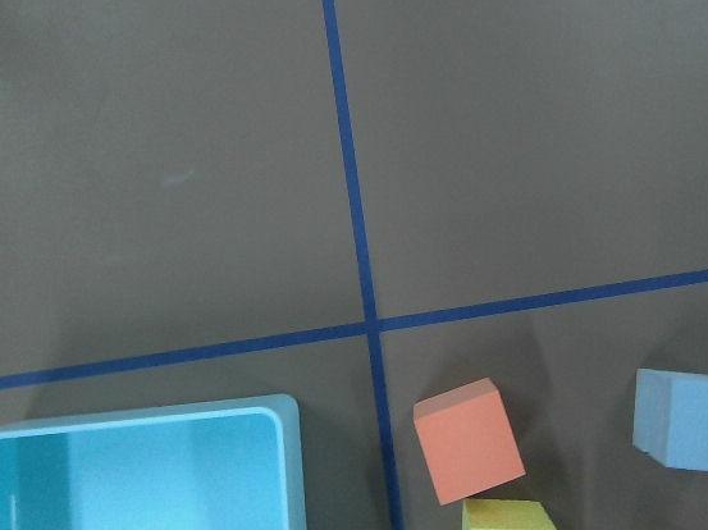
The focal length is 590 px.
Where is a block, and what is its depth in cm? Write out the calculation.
Location: (462, 424)
Endpoints: (424, 454), (509, 426)
Apparent size = sqrt((509 - 424)^2 + (454 - 426)^2) = 89 px
Actual size: about 6.2 cm
Depth = focal length * actual size / apparent size = 590 * 6.2 / 89 = 41.1 cm
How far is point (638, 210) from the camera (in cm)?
48.8
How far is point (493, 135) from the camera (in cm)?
49.3
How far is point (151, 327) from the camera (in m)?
0.477
